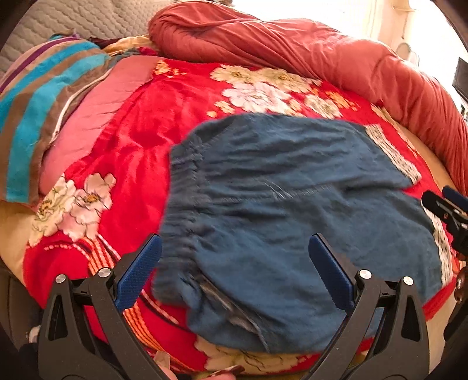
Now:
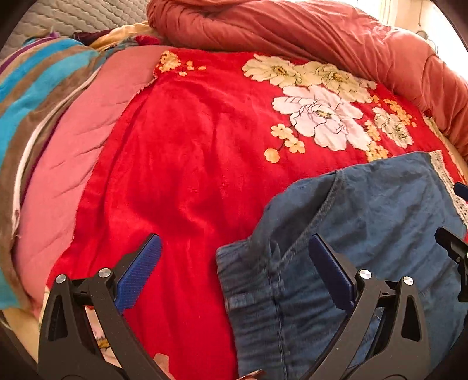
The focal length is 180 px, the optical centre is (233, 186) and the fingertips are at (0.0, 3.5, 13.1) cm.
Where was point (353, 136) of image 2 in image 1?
[273, 106]
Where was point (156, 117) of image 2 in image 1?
[150, 100]
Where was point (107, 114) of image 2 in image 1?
[118, 96]
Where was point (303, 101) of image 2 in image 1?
[244, 91]
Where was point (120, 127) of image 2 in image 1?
[128, 104]
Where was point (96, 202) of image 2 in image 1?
[109, 137]
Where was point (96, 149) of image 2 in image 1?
[111, 113]
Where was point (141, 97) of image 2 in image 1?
[141, 88]
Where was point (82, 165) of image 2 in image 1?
[102, 119]
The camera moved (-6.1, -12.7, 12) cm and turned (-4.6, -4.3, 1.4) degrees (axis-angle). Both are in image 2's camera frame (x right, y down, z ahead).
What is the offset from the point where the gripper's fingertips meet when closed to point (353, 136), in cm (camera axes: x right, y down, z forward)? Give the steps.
Same point in image 1: (273, 106)
Lens distortion: too large to triangulate
Depth: about 20.4 cm
Right of the camera: about 16.7 cm
Down from the camera: about -7.0 cm
Offset = (right, down, depth) - fingertips = (16.7, -7.0, 20.4) - (0.0, 3.5, 13.1) = (16.7, -10.5, 7.3) cm
Would closing now pinch that exact spot? no
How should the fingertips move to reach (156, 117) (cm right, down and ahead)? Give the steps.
Same point in image 1: (150, 100)
Lens distortion: too large to triangulate
Depth: about 22.1 cm
Right of the camera: about -10.7 cm
Down from the camera: about -9.6 cm
Offset = (right, down, depth) - fingertips = (-10.7, -9.6, 22.1) - (0.0, 3.5, 13.1) = (-10.7, -13.1, 9.0) cm
Would closing now pinch that exact spot? no
